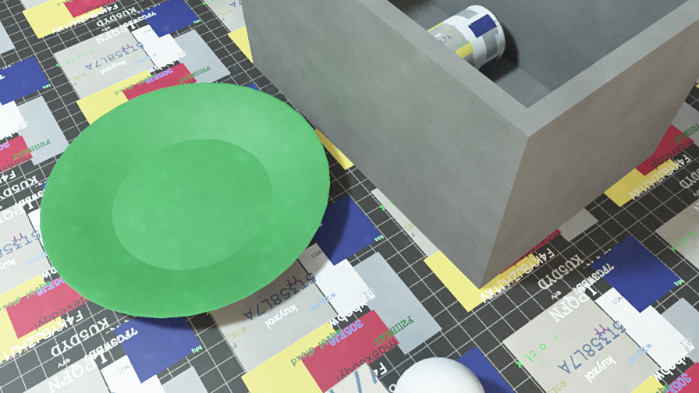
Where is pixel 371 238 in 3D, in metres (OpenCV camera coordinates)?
(0.017, 0.032, 0.482)

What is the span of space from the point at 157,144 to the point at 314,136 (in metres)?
0.14

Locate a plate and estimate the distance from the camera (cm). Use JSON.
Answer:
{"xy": [184, 200], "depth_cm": 50.2}

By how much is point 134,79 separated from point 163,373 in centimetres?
28.8

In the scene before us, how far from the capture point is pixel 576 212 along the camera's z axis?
0.49m

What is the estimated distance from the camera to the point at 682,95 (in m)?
0.46

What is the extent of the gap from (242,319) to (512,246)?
0.20 metres

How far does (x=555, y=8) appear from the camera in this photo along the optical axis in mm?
508

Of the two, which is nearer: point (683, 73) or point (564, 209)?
point (683, 73)

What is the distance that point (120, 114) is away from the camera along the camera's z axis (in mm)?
533

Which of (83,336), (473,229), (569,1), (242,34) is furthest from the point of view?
(242,34)

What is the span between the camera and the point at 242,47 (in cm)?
60.9

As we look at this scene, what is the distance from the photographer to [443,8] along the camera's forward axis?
625 millimetres

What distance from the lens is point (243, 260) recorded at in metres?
0.46

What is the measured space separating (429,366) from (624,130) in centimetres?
20.4

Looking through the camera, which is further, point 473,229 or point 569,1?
point 569,1

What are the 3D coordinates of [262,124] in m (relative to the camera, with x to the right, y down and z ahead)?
(-0.073, -0.061, 0.533)

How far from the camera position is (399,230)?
0.49 meters
